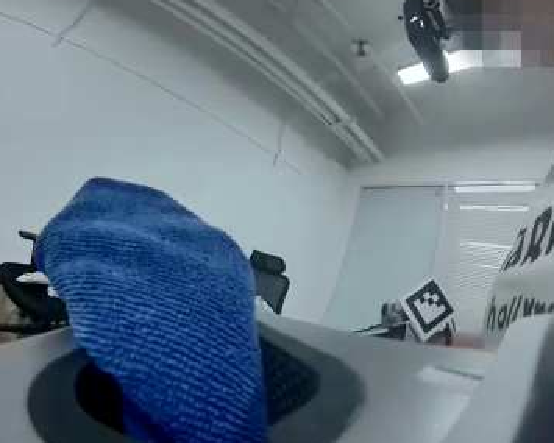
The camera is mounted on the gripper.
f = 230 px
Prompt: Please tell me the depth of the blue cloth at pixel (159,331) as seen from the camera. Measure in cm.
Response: 6.0 centimeters, roughly.

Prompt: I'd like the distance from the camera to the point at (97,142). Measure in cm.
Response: Roughly 141.6 centimeters from the viewpoint.

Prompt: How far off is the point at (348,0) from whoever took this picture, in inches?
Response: Maybe 79.1 inches.

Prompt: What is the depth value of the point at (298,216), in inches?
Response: Looks like 118.9 inches.

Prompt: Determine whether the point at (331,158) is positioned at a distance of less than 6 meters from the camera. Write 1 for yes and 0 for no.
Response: 1

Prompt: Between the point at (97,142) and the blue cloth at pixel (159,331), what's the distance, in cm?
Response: ~202.3 centimeters

